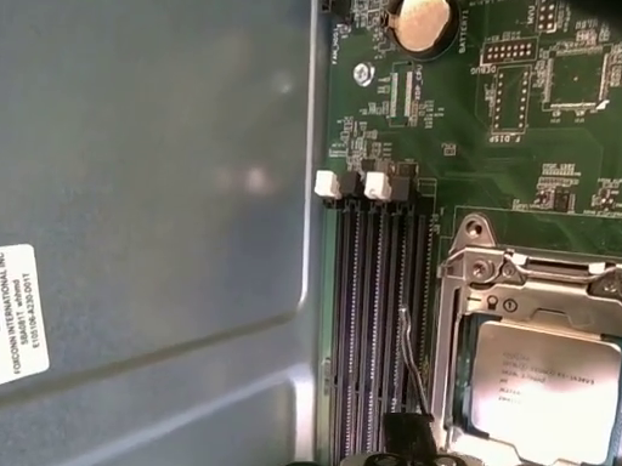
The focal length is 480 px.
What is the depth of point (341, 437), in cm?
19.7
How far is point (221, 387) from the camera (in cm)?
16.2
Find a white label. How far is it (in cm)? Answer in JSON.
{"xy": [12, 342], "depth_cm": 10.5}
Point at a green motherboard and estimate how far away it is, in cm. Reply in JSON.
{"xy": [553, 124], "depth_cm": 14.2}
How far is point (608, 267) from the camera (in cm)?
13.6
